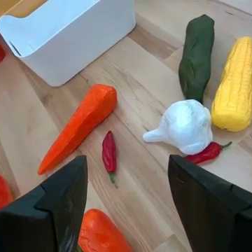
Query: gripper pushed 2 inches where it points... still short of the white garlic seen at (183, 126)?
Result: Yes.
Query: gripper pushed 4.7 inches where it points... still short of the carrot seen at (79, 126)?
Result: Yes.
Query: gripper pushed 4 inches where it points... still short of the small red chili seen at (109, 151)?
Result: Yes.
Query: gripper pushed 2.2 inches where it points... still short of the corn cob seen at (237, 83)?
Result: Yes.
